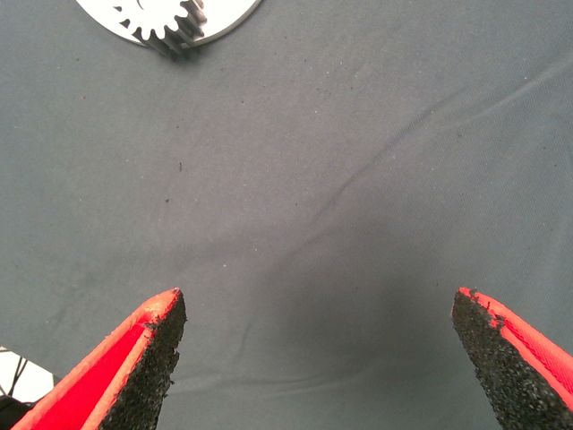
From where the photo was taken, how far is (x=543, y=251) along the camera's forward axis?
0.684ft

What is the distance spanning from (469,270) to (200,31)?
0.704ft

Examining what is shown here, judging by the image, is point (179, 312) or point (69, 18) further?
point (69, 18)

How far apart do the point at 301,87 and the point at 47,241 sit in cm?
19.3

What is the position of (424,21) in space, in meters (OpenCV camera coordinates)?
(0.079, -0.115, 0.197)

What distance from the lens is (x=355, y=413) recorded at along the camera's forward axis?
0.744ft

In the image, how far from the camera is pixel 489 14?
0.19 metres

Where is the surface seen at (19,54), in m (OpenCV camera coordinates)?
(-0.167, -0.104, 0.212)

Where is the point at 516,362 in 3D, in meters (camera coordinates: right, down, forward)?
(0.047, 0.029, 0.070)

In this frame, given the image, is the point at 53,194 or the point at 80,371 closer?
the point at 80,371

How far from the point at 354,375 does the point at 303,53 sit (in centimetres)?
20.4

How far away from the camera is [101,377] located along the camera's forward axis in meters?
0.06

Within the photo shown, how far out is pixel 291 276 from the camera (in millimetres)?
220

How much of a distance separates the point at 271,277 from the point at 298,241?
0.095ft

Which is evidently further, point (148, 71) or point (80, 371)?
point (148, 71)

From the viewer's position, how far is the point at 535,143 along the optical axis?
0.660 ft

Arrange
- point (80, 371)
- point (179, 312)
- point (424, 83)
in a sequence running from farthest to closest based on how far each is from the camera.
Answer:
point (424, 83) → point (179, 312) → point (80, 371)

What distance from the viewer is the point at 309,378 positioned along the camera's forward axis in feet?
0.74

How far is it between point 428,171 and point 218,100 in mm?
133

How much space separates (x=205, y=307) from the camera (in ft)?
0.74

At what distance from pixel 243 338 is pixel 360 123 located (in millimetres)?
155

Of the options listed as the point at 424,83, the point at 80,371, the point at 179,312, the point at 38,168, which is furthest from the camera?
the point at 38,168

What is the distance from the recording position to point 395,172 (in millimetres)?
208
